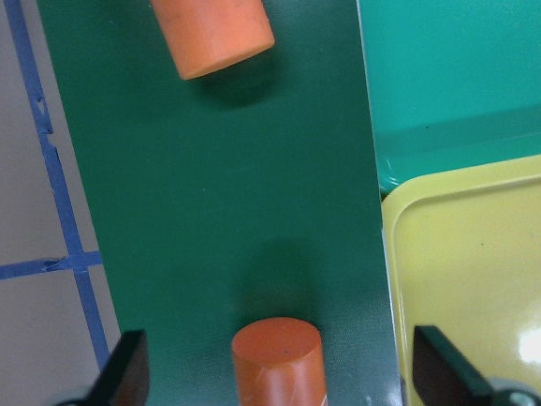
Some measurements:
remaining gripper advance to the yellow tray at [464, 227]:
14.8 cm
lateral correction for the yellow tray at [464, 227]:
right
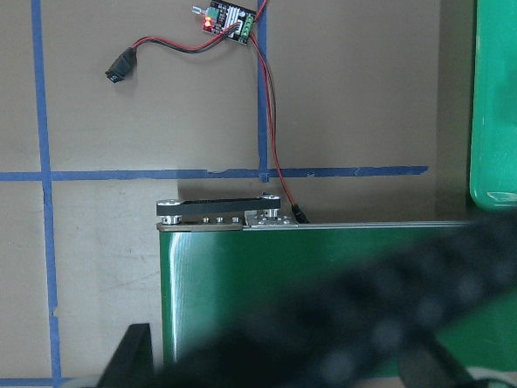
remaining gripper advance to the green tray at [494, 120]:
30.6 cm
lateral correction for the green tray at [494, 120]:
right
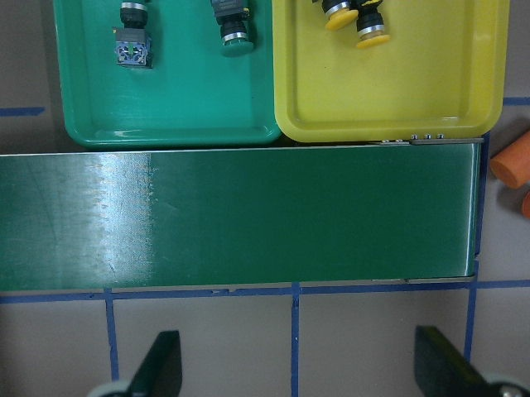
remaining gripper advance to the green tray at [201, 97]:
31.9 cm
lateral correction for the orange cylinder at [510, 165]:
right
